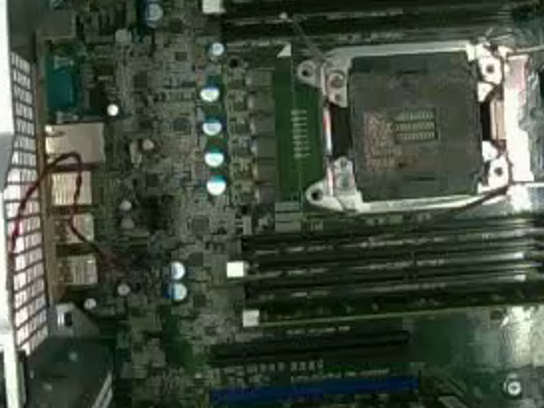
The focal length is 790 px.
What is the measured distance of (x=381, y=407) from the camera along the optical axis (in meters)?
0.33

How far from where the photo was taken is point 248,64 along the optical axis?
35.7 centimetres

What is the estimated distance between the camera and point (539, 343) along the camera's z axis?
371 millimetres

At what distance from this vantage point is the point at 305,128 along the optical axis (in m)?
0.36

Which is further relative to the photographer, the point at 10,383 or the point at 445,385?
the point at 445,385

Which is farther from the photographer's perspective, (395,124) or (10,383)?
(395,124)

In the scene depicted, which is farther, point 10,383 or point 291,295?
point 291,295

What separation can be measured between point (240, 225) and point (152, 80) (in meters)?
0.08

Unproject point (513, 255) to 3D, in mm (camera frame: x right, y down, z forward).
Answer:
(108, 23, 365)

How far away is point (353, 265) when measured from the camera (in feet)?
1.19

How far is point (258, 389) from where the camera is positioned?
0.36 metres

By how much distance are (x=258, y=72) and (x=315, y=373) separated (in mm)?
137

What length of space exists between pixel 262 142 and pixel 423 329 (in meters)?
0.11

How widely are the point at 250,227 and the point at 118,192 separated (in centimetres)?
6.1

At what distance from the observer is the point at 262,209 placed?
0.36 m

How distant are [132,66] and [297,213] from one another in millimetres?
100

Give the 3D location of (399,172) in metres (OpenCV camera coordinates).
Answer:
(0.057, -0.015, 0.360)

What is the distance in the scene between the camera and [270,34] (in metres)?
0.36

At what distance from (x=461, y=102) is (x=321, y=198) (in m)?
0.08

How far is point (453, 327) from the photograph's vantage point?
0.37 m

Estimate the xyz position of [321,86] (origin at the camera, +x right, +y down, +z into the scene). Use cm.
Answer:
(2.2, -5.3, 35.7)
